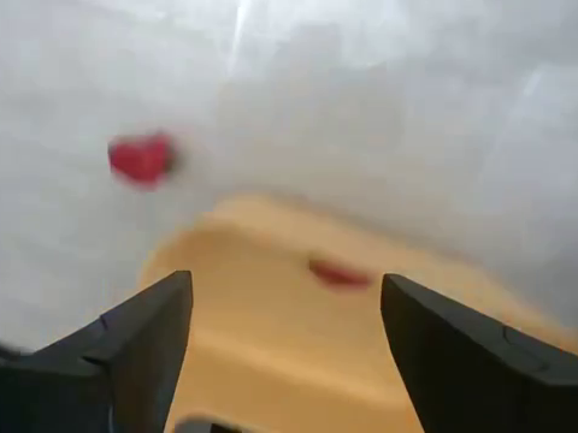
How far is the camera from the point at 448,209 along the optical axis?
234 millimetres

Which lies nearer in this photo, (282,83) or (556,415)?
(556,415)

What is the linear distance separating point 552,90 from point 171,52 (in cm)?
19.5

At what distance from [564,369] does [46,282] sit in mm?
297

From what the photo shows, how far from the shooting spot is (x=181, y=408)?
0.22 meters

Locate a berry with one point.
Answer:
(340, 276)

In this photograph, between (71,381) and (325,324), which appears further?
(325,324)

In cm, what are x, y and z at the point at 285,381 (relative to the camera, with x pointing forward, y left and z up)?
(26.4, 0.2, -11.2)

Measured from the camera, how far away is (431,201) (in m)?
0.23

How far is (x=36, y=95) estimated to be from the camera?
21.5cm

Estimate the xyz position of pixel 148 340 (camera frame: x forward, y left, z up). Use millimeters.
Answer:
(70, 26, -23)

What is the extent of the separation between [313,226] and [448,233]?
8.5 cm

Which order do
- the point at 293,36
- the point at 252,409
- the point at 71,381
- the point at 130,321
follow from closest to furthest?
the point at 71,381 < the point at 130,321 < the point at 293,36 < the point at 252,409

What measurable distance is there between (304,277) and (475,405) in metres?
0.18

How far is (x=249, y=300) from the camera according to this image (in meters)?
0.26

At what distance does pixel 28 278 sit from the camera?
265 millimetres

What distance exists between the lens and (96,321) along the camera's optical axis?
7.0cm

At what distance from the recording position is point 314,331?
267 mm
